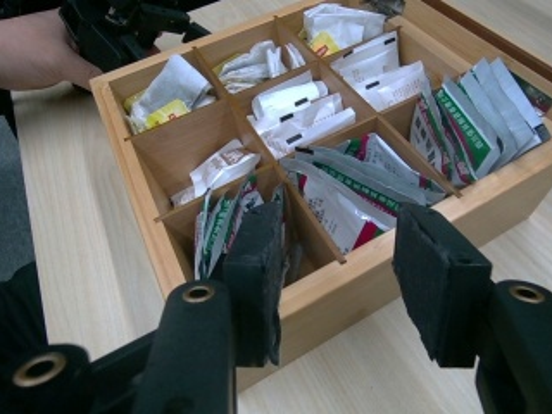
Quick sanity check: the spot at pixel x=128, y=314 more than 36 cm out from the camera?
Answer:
No
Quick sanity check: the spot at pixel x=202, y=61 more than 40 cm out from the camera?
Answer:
No
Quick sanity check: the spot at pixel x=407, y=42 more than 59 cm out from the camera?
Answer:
No
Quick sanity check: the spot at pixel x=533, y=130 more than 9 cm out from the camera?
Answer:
Yes
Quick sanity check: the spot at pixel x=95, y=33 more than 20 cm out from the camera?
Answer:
Yes
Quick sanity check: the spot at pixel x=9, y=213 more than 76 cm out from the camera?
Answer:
Yes
